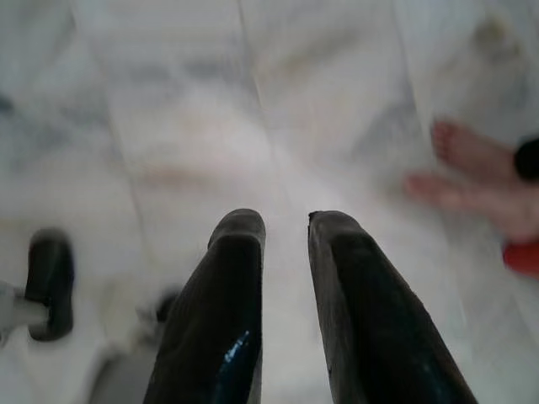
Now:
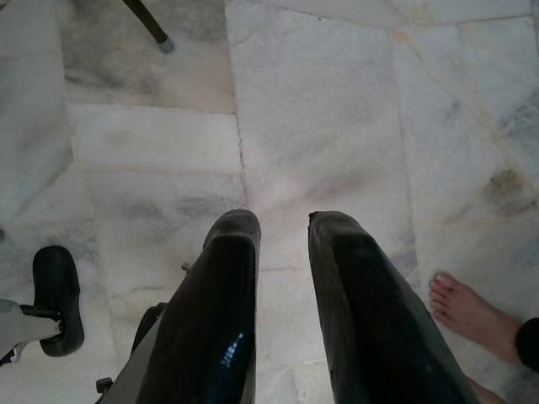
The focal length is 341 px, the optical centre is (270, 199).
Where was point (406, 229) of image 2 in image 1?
[402, 86]
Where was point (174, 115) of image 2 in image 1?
out of view
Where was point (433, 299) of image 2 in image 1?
[435, 145]
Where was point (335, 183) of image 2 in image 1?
[331, 46]
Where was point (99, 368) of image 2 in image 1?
[123, 238]
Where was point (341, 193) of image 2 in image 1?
[338, 55]
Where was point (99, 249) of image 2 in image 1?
[112, 122]
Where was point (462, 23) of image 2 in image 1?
out of view
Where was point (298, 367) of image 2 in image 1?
hidden
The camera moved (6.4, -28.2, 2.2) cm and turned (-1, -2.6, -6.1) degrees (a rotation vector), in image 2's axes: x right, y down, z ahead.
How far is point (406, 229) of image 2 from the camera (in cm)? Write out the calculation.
In image 1: (402, 86)
Lens distortion: small
Corrected for the turn = (402, 86) rotated by (1, 2.6, 6.1) degrees = (433, 93)
Disparity in y = 93 − 229 = -136 px
Pixels from centre = 93 − 199 = -106 px
Depth = (focal length × move down − pixels from centre × move ahead) ÷ disparity = (341 × (-28.2) − (-106) × 2.2) ÷ (-136) = (-9616.2 − (-233.2)) ÷ (-136) = -9383 ÷ (-136) = 69.0 cm
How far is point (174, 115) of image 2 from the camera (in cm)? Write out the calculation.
In image 1: out of view, so can't triangulate
Depth by eye ≈ 64.8 cm
